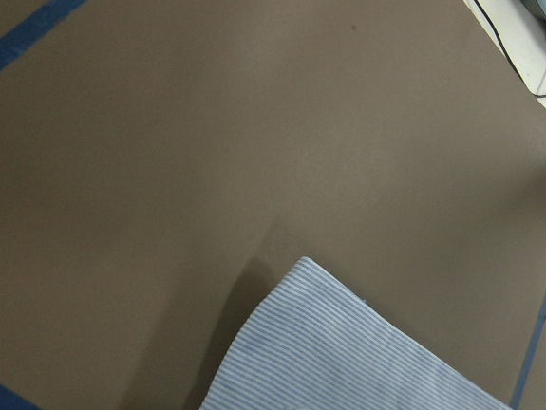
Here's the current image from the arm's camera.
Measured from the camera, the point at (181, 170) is 23 cm away.
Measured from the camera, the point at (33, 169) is 19 cm away.
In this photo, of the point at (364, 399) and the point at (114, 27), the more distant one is the point at (364, 399).
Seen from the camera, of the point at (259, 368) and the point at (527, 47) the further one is the point at (527, 47).
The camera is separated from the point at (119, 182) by 21 cm.
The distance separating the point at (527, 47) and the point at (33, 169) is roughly 64 cm.
